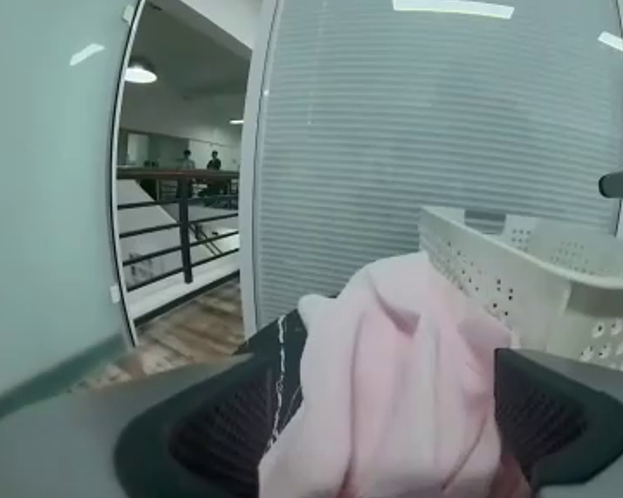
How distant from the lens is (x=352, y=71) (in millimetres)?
648

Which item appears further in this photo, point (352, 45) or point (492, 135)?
point (352, 45)

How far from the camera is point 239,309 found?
2.029 metres

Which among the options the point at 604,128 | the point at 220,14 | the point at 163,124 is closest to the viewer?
the point at 604,128

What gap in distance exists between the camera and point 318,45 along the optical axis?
2.195 feet

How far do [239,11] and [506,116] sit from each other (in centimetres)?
254.3

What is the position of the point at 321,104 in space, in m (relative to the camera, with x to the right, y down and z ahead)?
(0.013, -0.422, 0.706)

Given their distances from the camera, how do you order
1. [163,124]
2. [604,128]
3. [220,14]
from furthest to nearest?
[163,124], [220,14], [604,128]

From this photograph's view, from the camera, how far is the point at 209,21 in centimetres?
169.8

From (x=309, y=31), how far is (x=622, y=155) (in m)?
1.029

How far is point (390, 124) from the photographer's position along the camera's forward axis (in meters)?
0.641

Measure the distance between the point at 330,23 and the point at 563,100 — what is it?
73.0cm

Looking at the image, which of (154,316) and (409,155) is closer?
(409,155)

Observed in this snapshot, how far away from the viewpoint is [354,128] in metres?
0.684

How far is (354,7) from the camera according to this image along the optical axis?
0.599 metres

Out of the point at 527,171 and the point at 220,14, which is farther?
the point at 220,14

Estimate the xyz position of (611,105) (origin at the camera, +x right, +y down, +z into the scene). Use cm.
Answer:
(81.3, -41.1, 34.9)

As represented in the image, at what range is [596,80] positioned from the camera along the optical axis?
35.3 centimetres

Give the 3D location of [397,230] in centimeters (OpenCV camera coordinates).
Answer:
(23.9, -5.3, 69.9)

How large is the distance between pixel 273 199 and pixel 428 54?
631 mm

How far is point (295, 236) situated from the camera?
830 millimetres

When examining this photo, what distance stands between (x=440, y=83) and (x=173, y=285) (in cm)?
232.3

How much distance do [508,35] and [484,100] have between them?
0.227m
